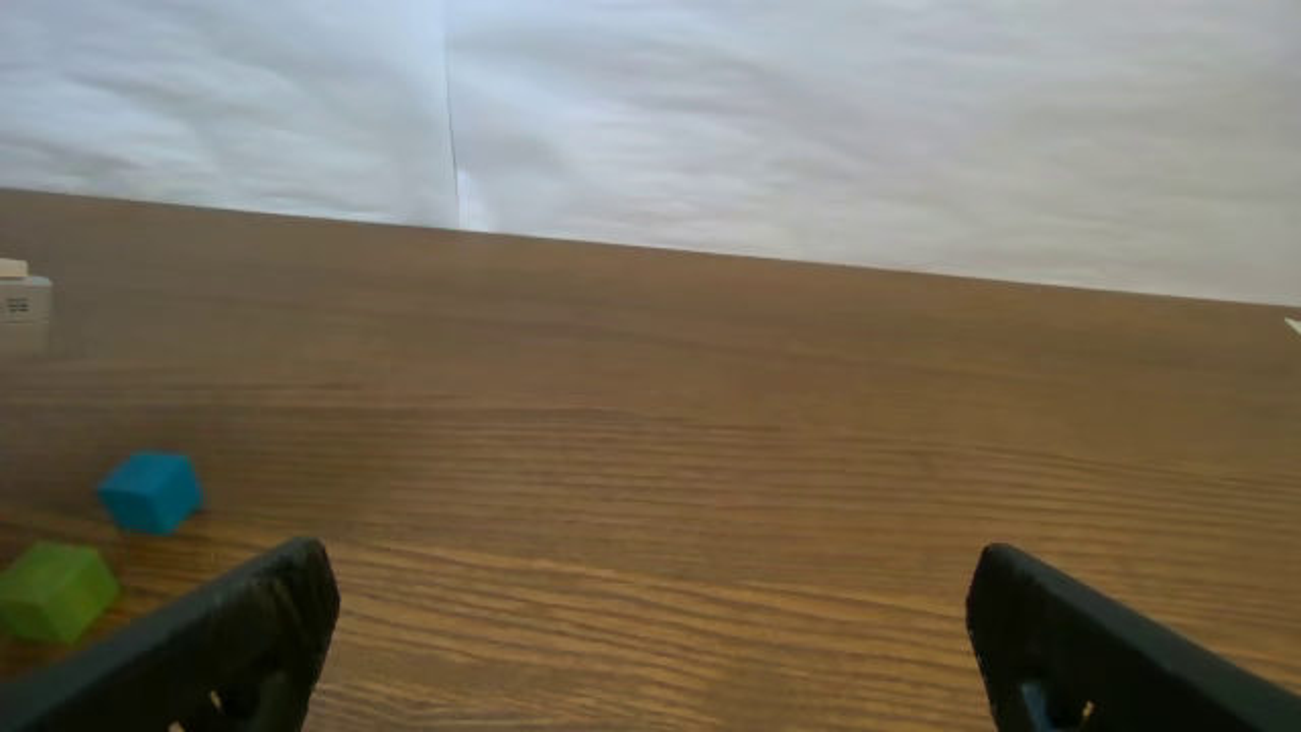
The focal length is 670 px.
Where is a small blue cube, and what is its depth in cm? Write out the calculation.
Position in the image: (151, 495)
Edges: (119, 526), (186, 458)
Apparent span = sqrt((186 - 119)^2 + (526 - 458)^2) = 95 px
Physical span ≈ 4.2 cm
Depth = focal length * physical span / apparent span = 670 * 4.2 / 95 = 29.6 cm
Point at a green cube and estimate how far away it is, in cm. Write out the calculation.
Position in the image: (55, 586)
Edges: (58, 543), (58, 641)
Apparent span = 641 - 543 = 98 px
Physical span ≈ 3.8 cm
Depth = focal length * physical span / apparent span = 670 * 3.8 / 98 = 26.0 cm
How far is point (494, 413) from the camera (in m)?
0.405
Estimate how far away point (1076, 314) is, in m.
0.575
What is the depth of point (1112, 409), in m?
0.454
